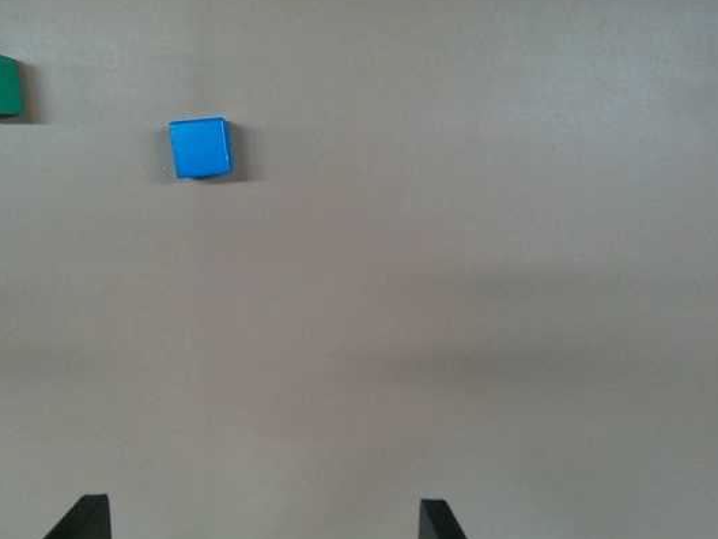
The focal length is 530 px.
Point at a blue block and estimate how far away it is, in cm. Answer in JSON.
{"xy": [200, 150], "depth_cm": 47.0}
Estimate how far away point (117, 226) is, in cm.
53.7
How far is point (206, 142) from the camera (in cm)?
46.8
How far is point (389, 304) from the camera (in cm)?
57.0
